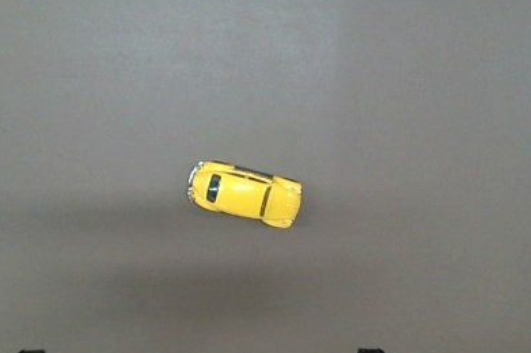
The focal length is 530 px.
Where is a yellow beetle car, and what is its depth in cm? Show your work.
Position in the image: (219, 186)
Edges: (188, 179), (299, 207)
Span in the image = √((299 − 188)² + (207 − 179)²) = 114 px
Actual span ≈ 10.8 cm
Distance from the camera = focal length × actual span / span in the image = 530 × 10.8 / 114 = 50.2 cm
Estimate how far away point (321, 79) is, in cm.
51.5
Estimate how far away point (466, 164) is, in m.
0.53
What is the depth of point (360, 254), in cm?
53.4
